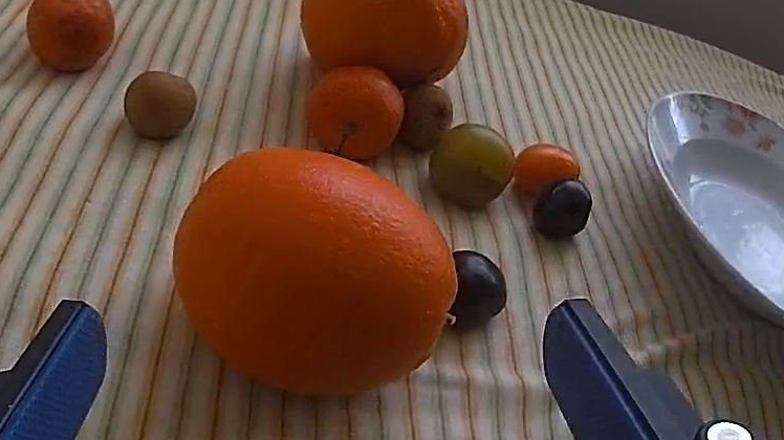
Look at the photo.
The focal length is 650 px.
If the aim is to nudge the green plum so it ends up further from the big orange at (313, 271), should the gripper contact the green plum on its left or right side from the camera's perspective? Format: JSON
Answer: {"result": "left"}
Suppose a straight sweep across the picture passes the big orange at (313, 271) and then the green plum. Does it end on the left or right side? Format: JSON
Answer: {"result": "right"}
To make the green plum as far from the camera as the big orange at (313, 271), which way would the green plum need to move, away from the camera or toward the camera? Format: JSON
Answer: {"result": "toward the camera"}
If the camera's view of one object were obstructed by the other after lining them up, which would be getting obstructed, the big orange at (313, 271) or the green plum? Format: JSON
Answer: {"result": "the green plum"}
